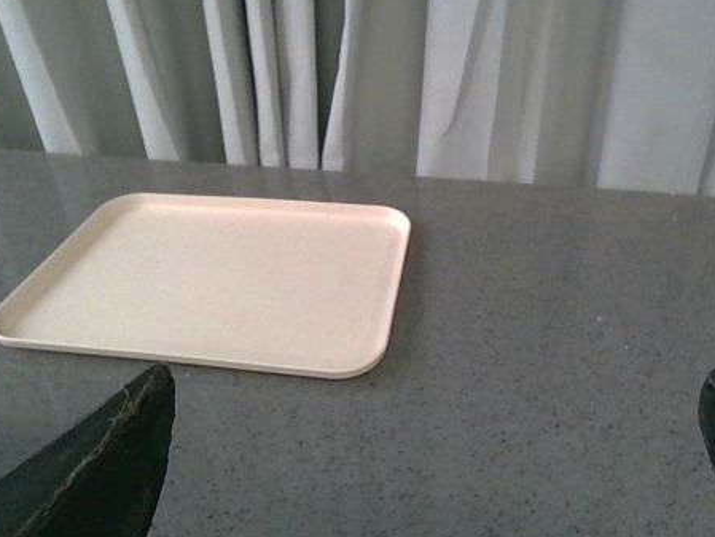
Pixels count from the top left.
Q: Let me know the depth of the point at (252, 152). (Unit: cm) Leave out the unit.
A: 72.8
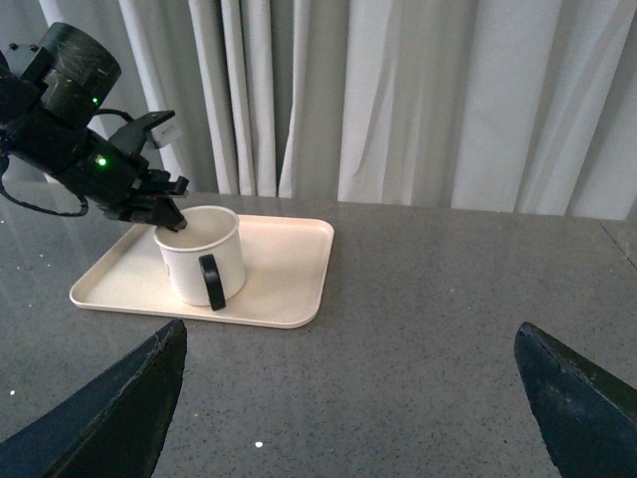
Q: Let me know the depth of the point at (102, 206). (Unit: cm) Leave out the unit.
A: 39.7
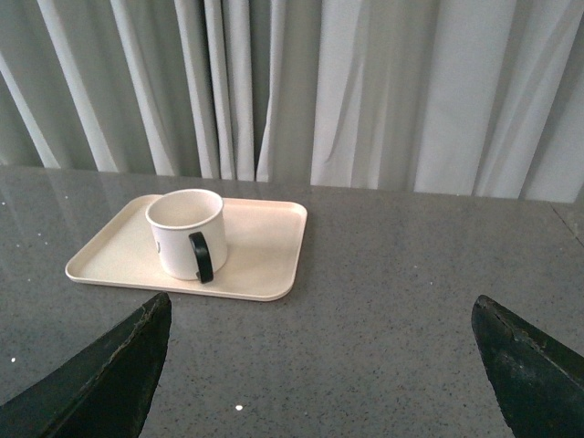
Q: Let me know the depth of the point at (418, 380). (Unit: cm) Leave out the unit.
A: 34.2
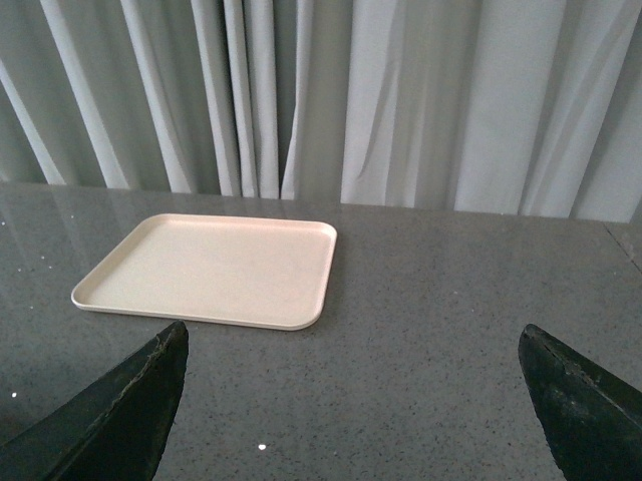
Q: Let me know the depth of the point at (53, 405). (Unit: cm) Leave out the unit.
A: 36.2
